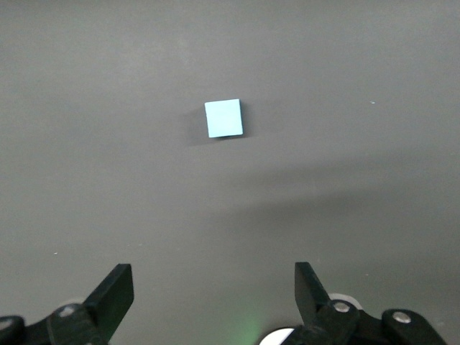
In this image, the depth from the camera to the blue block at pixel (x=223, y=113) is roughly 47.5 centimeters.
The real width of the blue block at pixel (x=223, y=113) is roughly 5.9 centimeters.
